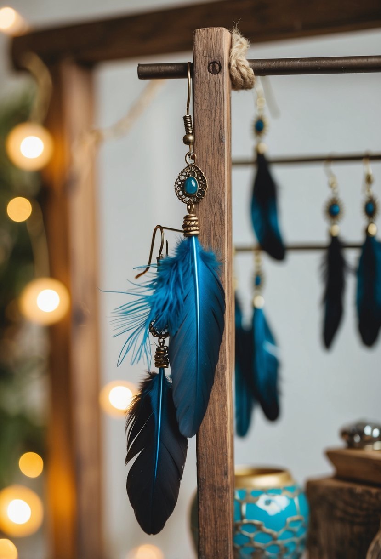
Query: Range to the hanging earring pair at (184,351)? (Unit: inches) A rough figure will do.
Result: About 10 inches
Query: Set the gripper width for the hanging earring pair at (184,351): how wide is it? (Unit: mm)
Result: About 29 millimetres
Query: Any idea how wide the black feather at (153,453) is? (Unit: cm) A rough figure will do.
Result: About 2 centimetres
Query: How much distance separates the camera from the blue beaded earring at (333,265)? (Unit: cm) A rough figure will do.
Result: About 35 centimetres
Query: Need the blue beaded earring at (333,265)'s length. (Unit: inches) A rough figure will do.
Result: About 3 inches
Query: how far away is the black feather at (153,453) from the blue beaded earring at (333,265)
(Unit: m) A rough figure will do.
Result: About 0.13 metres
